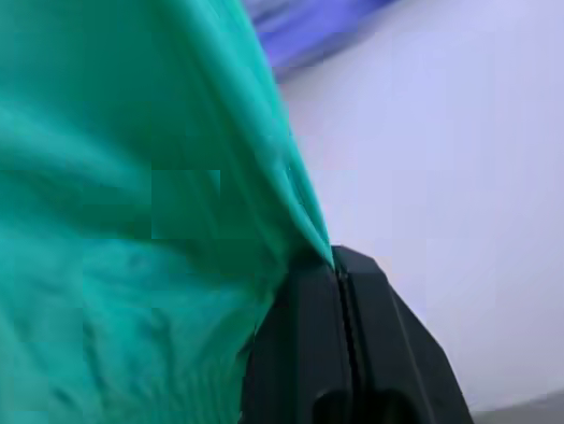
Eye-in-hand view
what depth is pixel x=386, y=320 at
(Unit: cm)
around 6.9 cm

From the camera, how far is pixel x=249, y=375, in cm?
around 6.4 cm

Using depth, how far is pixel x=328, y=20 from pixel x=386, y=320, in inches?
around 13.7 in

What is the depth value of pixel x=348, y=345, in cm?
around 6.7 cm

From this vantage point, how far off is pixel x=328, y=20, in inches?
around 14.4 in

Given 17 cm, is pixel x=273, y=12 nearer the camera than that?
no

